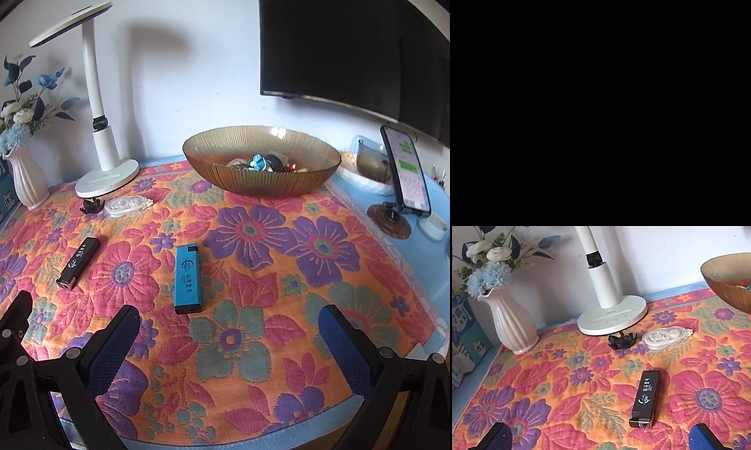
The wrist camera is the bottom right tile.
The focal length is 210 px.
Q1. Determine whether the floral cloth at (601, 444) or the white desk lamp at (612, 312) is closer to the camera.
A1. the floral cloth

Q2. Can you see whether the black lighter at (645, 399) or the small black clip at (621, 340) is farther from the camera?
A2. the small black clip

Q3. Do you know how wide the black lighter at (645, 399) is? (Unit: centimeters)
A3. 2.4 cm

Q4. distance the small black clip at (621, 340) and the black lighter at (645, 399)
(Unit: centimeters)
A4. 13.8 cm

